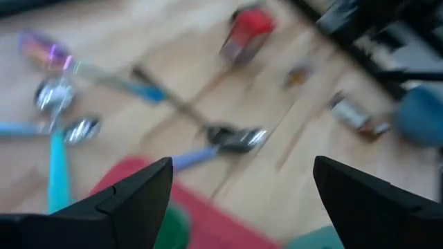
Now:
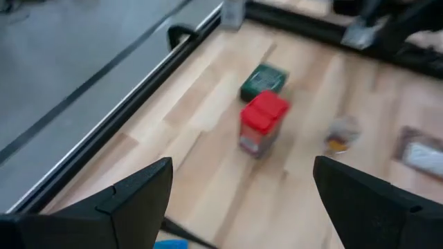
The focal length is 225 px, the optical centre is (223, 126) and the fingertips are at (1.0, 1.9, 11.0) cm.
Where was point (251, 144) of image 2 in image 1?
[234, 49]
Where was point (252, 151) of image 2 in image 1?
[233, 55]
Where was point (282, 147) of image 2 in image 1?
[254, 68]
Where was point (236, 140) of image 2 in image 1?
[221, 47]
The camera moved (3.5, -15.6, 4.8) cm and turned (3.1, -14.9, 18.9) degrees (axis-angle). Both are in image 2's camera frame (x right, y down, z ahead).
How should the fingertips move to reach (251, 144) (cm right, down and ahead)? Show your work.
Same point in image 1: (234, 49)
Lens distortion: small
Corrected for the turn = (234, 49) rotated by (-3.1, 14.9, -18.9) degrees = (268, 51)
Shift in y = 51 - 144 = -93 px
Pixels from centre = 51 - 126 = -75 px
Depth = (focal length · move down - pixels from centre · move ahead) / shift = (225 · (-15.6) - (-75) · 4.8) / (-93) = (-3510 - (-360)) / (-93) = -3150 / (-93) = 33.9 cm
Right of the camera = (x - centre x) · depth / focal length = (251 - 223) · 33.9 / 225 = 4.2 cm
Down from the camera = (y - centre y) · depth / focal length = (144 - 126) · 33.9 / 225 = 2.7 cm
From the fingertips = (right, down, depth) - fingertips = (4.2, 2.7, 33.9) - (1.0, 1.9, 11.0) = (3.2, 0.8, 22.9) cm
Between the fingers? no
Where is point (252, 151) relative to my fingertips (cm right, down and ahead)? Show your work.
Same point in image 1: (233, 55)
Lens distortion: small
Corrected for the turn = (233, 55) rotated by (-3.1, 14.9, -18.9) degrees = (269, 57)
Shift in y = 57 - 151 = -94 px
Pixels from centre = 57 - 126 = -69 px
Depth = (focal length · move down - pixels from centre · move ahead) / shift = (225 · (-15.6) - (-69) · 4.8) / (-94) = (-3510 - (-331.2)) / (-94) = -3178.8 / (-94) = 33.8 cm
Right of the camera = (x - centre x) · depth / focal length = (252 - 223) · 33.8 / 225 = 4.4 cm
Down from the camera = (y - centre y) · depth / focal length = (151 - 126) · 33.8 / 225 = 3.8 cm
From the fingertips = (right, down, depth) - fingertips = (4.4, 3.8, 33.8) - (1.0, 1.9, 11.0) = (3.4, 1.9, 22.8) cm
Between the fingers? no
